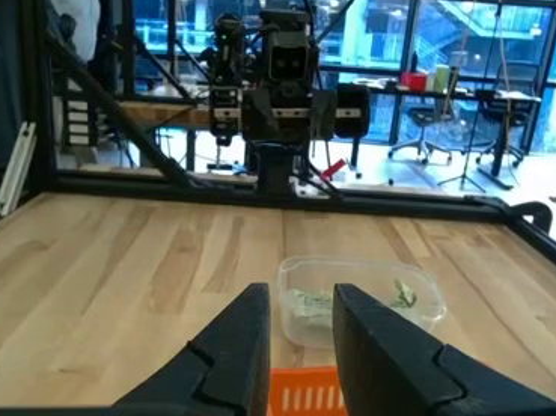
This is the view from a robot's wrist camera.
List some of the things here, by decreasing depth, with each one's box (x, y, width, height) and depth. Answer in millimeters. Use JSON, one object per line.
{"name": "office chair", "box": [476, 60, 63, 107], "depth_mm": 3931}
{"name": "office chair", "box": [389, 99, 69, 65], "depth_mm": 3913}
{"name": "clear plastic container", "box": [277, 256, 169, 92], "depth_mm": 483}

